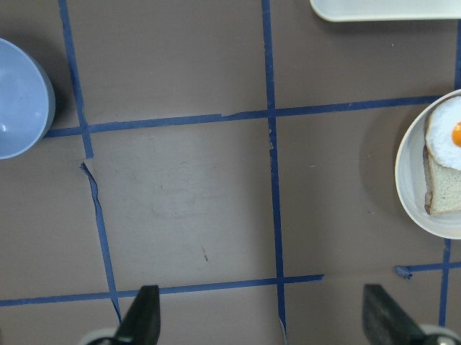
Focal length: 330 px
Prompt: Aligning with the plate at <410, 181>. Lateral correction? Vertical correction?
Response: right 22.2 cm / up 1.8 cm

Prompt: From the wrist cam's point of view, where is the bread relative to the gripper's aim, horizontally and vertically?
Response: right 25.9 cm / up 2.1 cm

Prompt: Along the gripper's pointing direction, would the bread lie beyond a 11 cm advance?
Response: yes

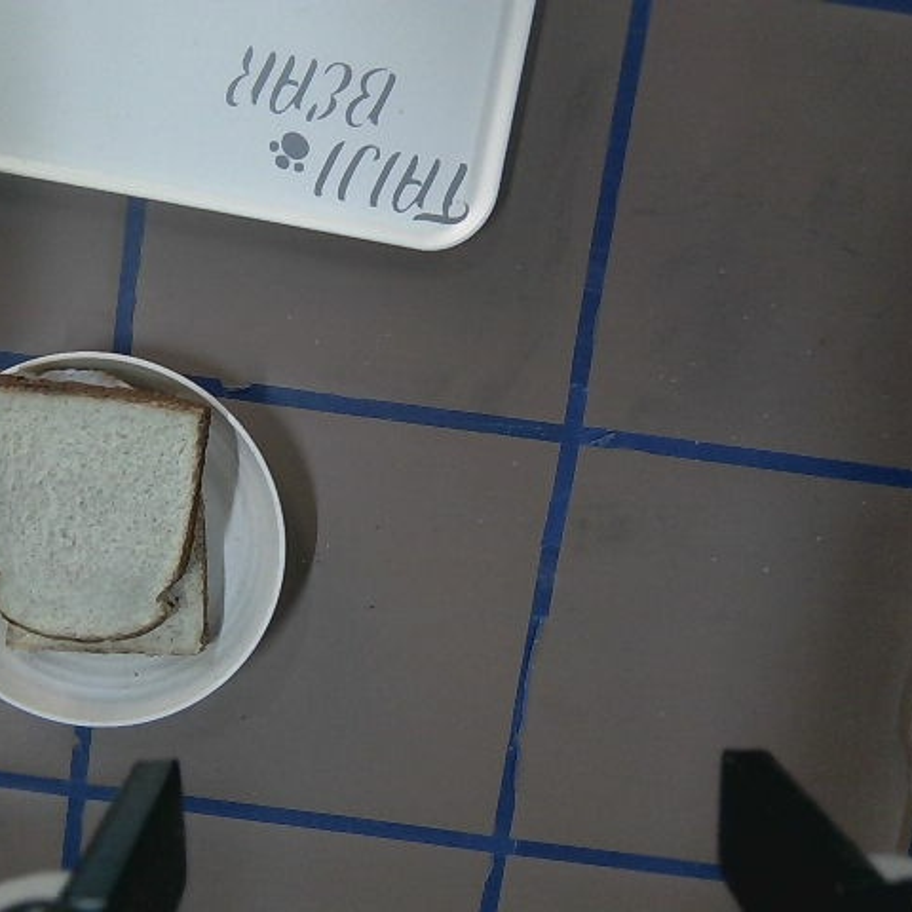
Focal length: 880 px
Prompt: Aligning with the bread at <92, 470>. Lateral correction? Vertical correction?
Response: left 15.7 cm / up 2.5 cm

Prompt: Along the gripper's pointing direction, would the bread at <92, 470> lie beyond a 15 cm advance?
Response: yes

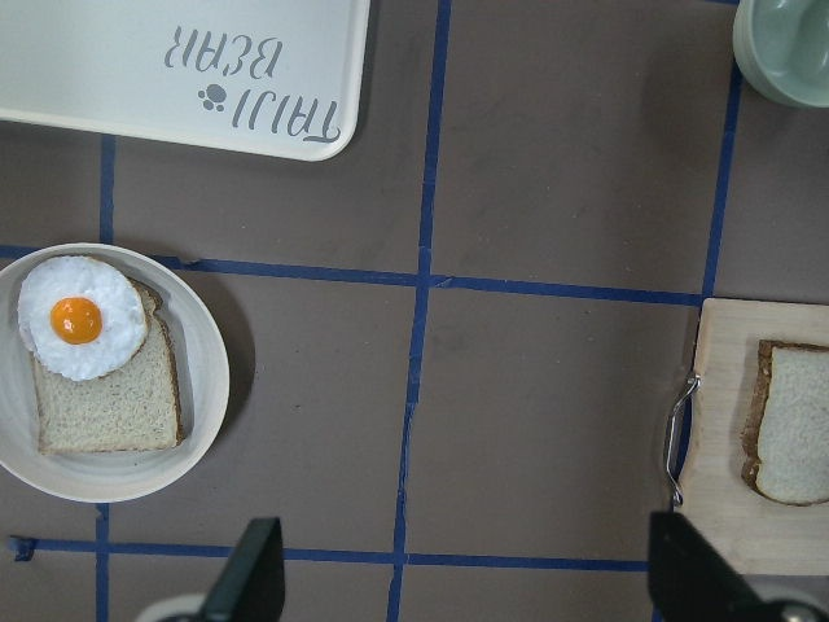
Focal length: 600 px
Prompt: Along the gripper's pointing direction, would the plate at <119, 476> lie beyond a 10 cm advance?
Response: yes

